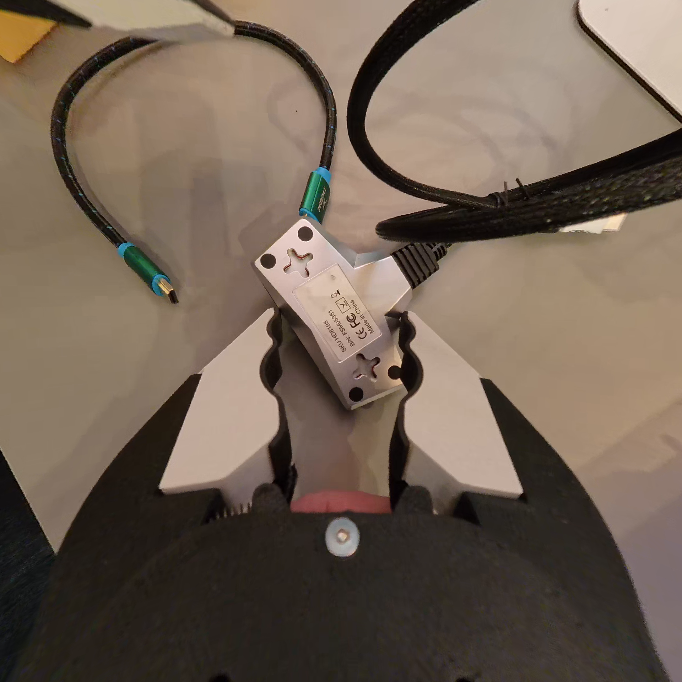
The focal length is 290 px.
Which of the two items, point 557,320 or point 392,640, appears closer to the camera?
point 392,640

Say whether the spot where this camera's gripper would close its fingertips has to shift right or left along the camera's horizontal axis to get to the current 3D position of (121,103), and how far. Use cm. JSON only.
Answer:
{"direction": "left", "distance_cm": 15.1}

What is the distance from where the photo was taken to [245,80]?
0.647ft

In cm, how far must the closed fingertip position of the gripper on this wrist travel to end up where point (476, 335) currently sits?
7.9

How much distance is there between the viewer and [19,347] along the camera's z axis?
0.17 meters

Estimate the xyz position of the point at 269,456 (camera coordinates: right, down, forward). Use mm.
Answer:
(-17, 28, 69)

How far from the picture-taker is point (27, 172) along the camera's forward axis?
7.47 inches

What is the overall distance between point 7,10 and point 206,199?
93 millimetres

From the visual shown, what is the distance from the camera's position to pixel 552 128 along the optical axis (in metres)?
0.18

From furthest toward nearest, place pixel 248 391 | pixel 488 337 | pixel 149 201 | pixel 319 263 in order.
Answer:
pixel 149 201, pixel 488 337, pixel 319 263, pixel 248 391

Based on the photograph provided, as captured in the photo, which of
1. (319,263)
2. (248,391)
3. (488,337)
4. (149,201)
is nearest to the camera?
(248,391)

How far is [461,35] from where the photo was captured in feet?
0.65

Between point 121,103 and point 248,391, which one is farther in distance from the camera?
point 121,103

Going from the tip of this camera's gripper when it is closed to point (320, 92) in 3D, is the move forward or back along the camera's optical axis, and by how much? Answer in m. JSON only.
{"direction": "forward", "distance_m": 0.035}

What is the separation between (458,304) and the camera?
0.550 feet

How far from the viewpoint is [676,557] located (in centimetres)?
14.2

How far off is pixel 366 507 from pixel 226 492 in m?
0.11

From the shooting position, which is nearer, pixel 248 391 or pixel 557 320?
pixel 248 391

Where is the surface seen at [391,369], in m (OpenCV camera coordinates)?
(0.026, 0.015, 0.144)

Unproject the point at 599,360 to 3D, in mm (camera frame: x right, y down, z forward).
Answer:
(144, 11, 159)

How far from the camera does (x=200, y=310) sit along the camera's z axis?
0.17 meters

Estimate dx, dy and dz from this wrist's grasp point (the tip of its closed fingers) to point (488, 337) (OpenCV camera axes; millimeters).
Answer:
(84, 13, 11)

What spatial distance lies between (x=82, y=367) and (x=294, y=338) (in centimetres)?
12.5

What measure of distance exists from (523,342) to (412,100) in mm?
173

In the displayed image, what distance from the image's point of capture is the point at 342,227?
17.8 centimetres

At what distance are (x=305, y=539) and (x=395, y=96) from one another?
9.76 inches

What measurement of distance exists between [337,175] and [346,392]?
5.46 inches
